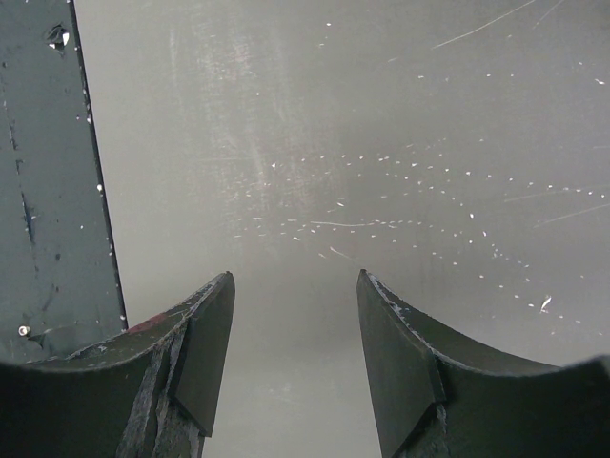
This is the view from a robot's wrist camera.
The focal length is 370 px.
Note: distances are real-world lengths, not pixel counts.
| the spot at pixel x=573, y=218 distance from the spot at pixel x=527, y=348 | 4 in |
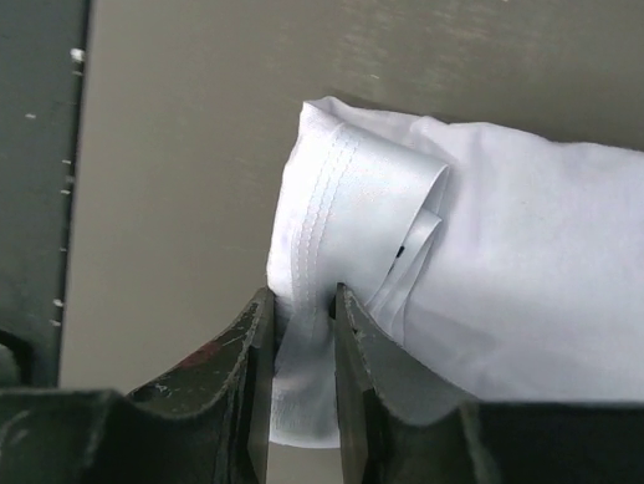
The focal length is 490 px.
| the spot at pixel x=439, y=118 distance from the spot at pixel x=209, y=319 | 4 in |
